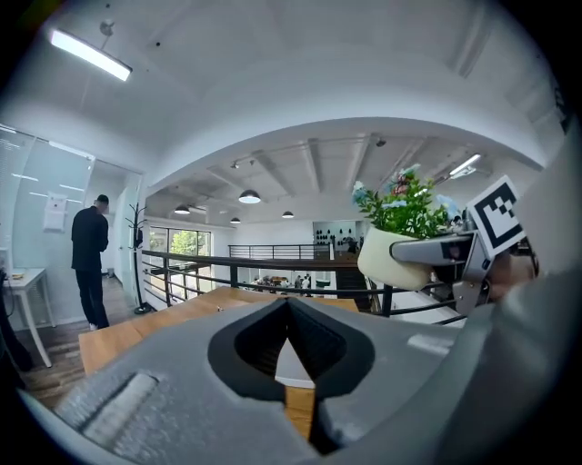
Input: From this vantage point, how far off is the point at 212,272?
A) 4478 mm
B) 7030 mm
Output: B
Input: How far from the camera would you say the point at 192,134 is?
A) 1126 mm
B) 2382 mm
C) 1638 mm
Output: C
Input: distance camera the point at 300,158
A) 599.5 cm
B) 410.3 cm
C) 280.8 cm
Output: B
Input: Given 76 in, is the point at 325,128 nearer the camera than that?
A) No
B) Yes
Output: B
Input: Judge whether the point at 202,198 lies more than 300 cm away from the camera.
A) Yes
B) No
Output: A
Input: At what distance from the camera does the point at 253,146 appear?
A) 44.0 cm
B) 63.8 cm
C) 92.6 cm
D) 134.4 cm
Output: D
